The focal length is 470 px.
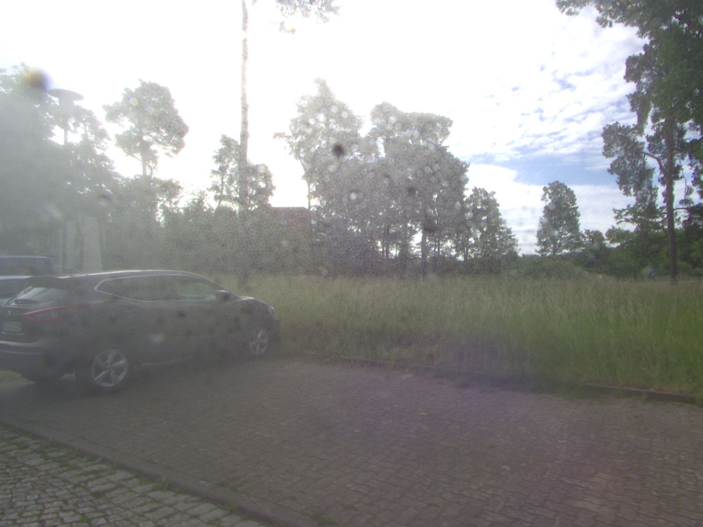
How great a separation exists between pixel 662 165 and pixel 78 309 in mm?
43682

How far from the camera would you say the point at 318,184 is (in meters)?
53.5

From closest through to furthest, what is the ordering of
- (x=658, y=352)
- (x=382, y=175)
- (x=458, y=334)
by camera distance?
(x=658, y=352) < (x=458, y=334) < (x=382, y=175)

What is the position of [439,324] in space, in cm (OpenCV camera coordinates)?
(169, 112, 884)

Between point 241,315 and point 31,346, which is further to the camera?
point 241,315

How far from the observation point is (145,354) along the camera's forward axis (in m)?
6.79

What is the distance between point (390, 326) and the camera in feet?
28.7

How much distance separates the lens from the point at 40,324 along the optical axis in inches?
240

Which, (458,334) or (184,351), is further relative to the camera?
(458,334)

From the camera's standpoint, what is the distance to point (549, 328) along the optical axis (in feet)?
23.2

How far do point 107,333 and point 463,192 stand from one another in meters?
47.3

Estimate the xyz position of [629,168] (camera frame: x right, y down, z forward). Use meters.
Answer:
(25.62, -8.41, 41.14)

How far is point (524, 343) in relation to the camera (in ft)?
24.3

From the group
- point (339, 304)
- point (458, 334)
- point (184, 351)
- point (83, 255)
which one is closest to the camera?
point (184, 351)

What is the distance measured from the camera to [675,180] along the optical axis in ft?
128

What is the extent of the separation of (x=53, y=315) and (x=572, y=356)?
6.97 m

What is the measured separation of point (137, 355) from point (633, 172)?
46.0 m

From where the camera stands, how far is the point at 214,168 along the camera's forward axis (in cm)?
7376

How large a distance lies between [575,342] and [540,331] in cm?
64

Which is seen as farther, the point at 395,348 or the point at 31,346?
the point at 395,348

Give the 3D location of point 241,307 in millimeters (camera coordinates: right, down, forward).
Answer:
(-1874, 738, 8248)

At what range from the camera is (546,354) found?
665 centimetres

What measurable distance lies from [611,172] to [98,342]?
44.9 metres
